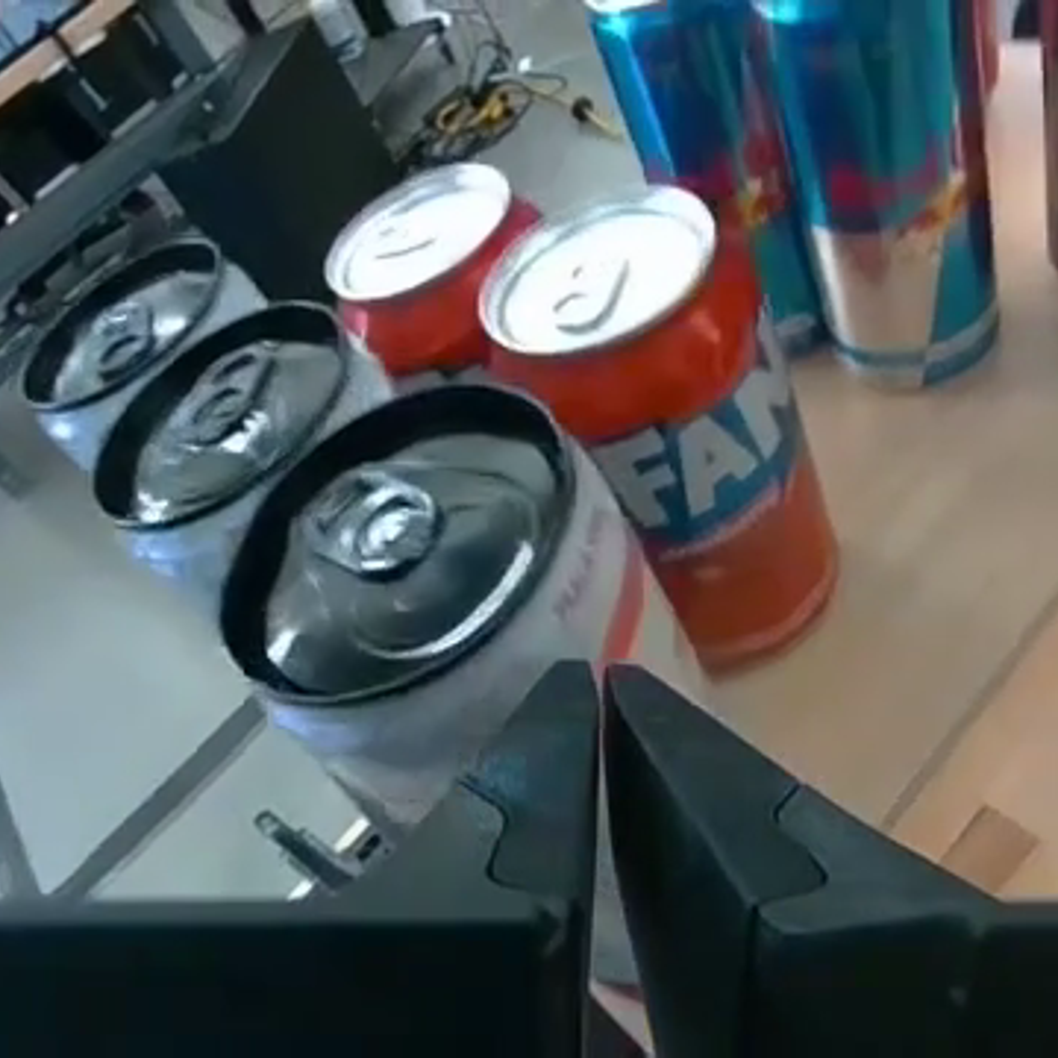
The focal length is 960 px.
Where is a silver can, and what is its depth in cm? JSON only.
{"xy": [439, 568], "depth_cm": 12.2}
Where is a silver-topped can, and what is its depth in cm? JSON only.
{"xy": [166, 295], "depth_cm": 21.1}
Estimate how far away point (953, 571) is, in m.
0.26
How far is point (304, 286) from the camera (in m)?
2.35
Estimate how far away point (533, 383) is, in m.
0.20
